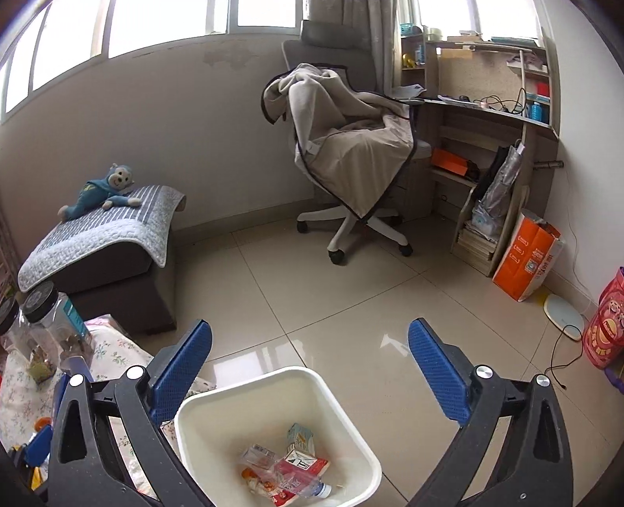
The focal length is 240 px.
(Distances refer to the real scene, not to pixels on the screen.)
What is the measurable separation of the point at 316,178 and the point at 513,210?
2.590 feet

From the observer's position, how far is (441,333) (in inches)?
26.48

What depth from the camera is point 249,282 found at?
2.969 feet

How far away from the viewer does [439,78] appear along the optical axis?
1.077 metres

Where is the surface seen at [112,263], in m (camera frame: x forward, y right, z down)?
(0.469, -0.513, 0.026)

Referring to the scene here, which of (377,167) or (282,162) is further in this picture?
(282,162)

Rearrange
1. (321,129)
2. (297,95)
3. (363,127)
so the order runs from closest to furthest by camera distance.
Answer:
(297,95) → (321,129) → (363,127)

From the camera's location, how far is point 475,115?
91.9 cm

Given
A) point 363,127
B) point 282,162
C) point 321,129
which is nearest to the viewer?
point 321,129

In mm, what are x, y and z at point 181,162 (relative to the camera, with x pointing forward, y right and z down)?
(968, -611, -427)

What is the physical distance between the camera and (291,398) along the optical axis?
1.077 feet

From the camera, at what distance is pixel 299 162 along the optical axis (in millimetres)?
714

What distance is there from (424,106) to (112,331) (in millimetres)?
1522

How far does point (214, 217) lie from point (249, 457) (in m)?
1.099

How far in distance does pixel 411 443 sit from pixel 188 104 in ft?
4.744

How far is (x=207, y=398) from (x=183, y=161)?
3.438ft

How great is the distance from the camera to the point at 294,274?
0.944 meters

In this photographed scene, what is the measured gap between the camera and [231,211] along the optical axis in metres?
1.214

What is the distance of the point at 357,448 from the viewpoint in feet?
0.734

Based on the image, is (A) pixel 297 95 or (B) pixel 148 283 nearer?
(B) pixel 148 283

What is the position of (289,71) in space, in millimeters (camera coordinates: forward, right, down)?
(804, -91, -758)

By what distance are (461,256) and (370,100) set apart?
2.652ft

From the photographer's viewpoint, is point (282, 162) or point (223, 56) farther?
point (282, 162)
